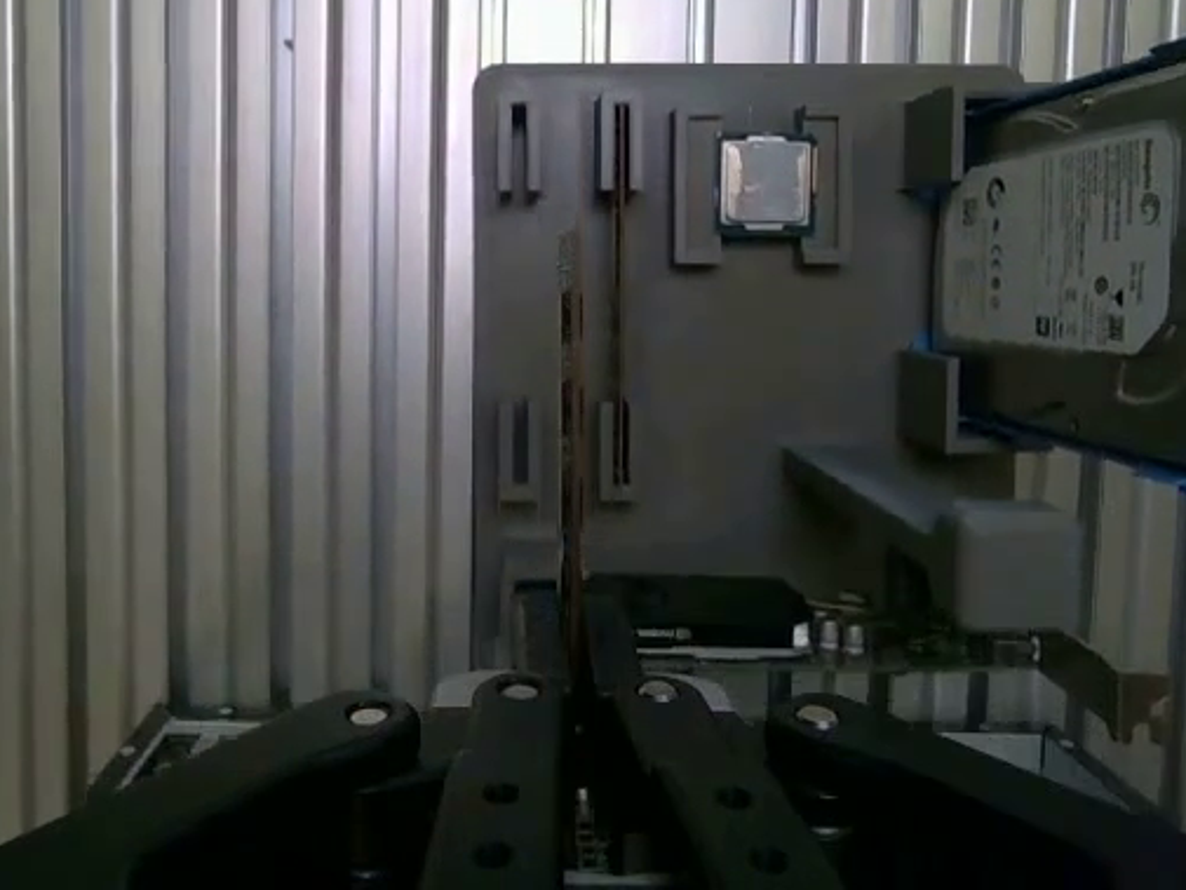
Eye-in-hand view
Question: In image terms, which way, left or right, should the gripper shift to go from the hard drive over to the chip near (764, 186)?
Answer: Left.

Question: If the wrist camera rolled 180 degrees about its lens axis, on which side of the chip near (764, 186) would the hard drive appear, right or left?
Answer: Left.

